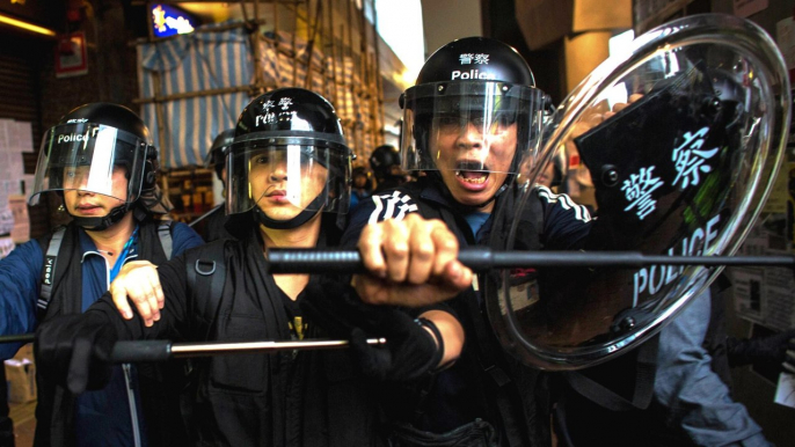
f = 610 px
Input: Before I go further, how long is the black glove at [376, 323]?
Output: approximately 0.205 m
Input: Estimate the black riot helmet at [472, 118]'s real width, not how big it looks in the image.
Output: approximately 0.293 m
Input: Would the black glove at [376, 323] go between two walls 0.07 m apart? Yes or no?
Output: no
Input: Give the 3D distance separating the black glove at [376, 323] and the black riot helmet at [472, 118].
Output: approximately 0.560 m
